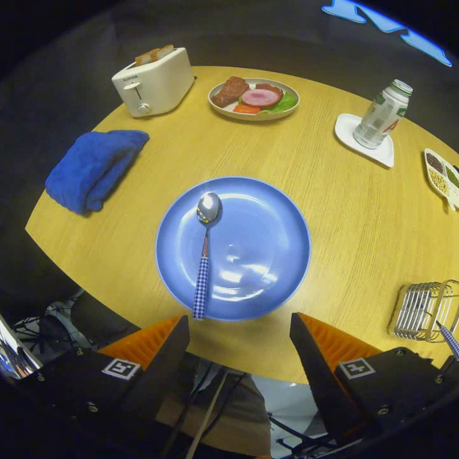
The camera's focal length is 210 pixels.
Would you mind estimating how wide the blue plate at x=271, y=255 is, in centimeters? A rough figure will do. 21 centimeters
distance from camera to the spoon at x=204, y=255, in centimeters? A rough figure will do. 28 centimeters
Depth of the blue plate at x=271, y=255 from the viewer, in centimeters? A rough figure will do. 28 centimeters
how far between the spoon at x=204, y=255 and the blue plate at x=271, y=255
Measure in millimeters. 91 millimeters
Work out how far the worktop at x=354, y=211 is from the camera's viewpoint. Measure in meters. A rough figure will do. 0.31 meters
